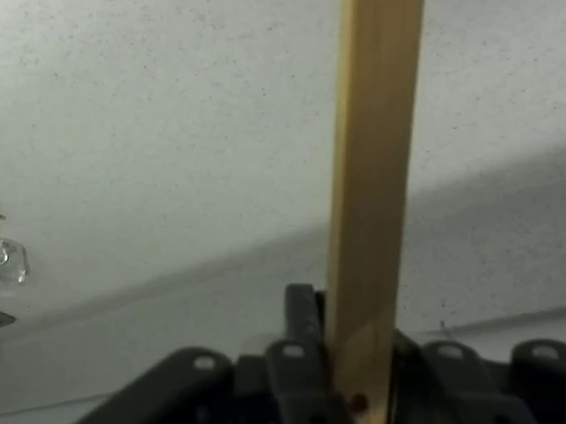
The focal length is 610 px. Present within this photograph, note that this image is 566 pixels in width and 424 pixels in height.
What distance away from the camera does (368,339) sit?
130 millimetres

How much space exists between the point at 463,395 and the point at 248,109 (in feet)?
1.108

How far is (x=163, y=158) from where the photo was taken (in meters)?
0.474

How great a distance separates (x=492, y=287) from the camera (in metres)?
0.503

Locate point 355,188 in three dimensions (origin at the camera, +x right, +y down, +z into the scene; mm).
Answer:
(13, -4, 120)

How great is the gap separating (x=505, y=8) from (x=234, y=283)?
376 millimetres

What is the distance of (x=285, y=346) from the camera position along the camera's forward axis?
0.424 feet

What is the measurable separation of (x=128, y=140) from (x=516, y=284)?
0.314m

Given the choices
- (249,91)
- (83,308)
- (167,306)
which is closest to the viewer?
(249,91)

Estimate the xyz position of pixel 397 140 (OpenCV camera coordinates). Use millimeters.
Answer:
(21, -13, 120)

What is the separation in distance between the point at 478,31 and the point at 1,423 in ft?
2.525

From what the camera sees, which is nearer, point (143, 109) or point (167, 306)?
point (143, 109)

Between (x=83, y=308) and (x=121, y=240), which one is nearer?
(x=121, y=240)

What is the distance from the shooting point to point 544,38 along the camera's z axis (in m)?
0.381

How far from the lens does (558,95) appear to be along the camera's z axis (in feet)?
1.388

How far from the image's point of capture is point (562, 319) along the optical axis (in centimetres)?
47.3

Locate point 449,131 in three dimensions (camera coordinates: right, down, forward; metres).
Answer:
(0.114, -0.056, 0.453)

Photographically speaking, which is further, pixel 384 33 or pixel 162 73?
pixel 162 73

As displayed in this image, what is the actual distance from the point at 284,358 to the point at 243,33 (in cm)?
27.8

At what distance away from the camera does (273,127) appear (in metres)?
0.445

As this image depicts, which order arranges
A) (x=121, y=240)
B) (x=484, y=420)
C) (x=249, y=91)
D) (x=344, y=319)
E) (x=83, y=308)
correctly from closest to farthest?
(x=484, y=420) → (x=344, y=319) → (x=249, y=91) → (x=121, y=240) → (x=83, y=308)

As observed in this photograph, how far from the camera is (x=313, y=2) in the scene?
0.348 meters

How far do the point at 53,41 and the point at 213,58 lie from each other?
3.85 inches
